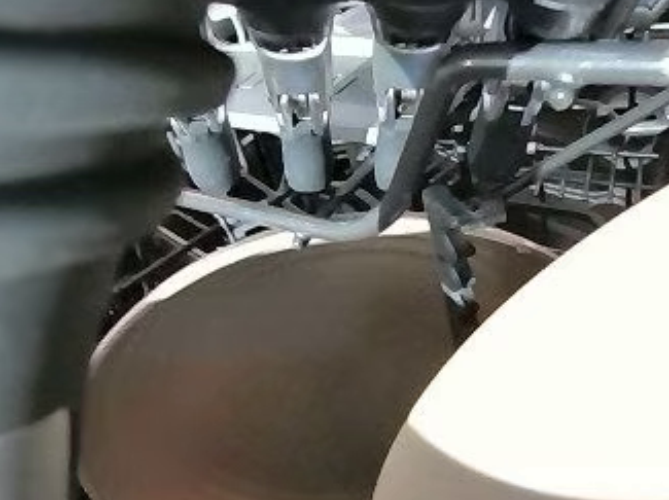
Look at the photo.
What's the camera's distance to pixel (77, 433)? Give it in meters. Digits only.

0.075

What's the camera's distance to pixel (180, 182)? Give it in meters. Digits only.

0.067

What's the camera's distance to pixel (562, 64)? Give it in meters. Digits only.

0.107

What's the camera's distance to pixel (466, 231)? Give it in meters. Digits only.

0.151

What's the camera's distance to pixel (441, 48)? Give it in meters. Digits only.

0.120

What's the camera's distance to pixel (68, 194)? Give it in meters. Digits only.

0.057

